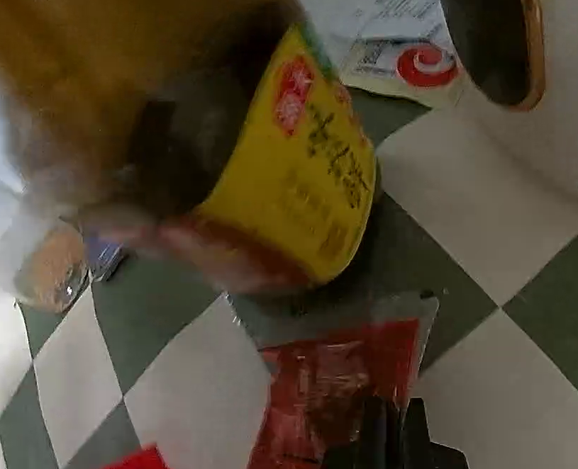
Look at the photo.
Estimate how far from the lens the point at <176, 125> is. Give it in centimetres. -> 8.0 centimeters.
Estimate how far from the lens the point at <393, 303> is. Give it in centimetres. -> 13.2 centimeters.
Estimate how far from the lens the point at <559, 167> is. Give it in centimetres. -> 10.9 centimeters.
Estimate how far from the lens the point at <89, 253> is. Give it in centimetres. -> 22.4 centimeters.
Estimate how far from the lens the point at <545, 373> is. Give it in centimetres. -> 10.0 centimeters.
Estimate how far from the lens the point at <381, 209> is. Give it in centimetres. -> 15.0 centimeters.
